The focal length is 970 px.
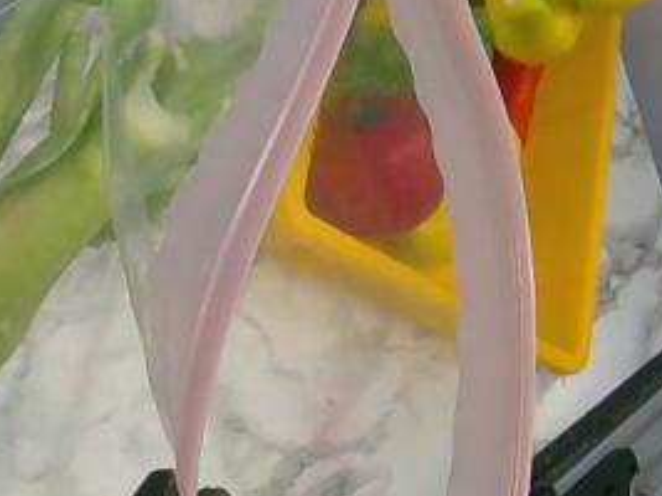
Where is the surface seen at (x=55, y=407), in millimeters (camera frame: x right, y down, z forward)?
(-124, 71, 423)

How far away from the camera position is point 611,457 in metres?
0.708

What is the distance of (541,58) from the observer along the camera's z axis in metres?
0.351

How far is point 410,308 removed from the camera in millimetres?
597

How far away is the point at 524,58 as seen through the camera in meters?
0.353

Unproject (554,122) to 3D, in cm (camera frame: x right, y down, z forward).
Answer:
(14.6, -8.1, 68.4)

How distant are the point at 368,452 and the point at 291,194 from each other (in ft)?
0.563

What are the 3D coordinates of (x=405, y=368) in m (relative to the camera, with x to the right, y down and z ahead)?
(0.044, 0.072, 0.584)

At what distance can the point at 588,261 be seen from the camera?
0.624m

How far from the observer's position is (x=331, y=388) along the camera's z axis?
54.0cm

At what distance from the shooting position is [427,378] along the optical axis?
1.954ft

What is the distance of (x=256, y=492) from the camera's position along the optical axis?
49.0 cm

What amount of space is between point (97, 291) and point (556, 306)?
0.297 metres

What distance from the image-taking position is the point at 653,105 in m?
0.854

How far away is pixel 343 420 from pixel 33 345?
0.191 meters

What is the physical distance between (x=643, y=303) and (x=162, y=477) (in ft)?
2.284
